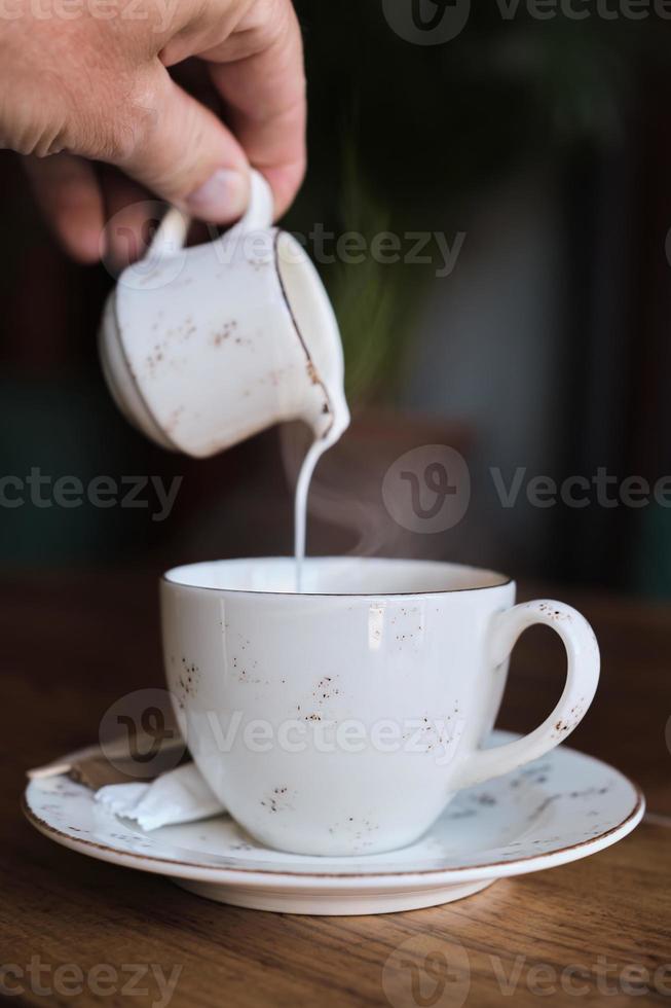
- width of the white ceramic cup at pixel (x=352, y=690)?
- 76 mm.
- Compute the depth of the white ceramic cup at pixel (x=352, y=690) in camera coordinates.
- 402 mm.
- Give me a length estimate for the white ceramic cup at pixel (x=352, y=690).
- 109 mm.
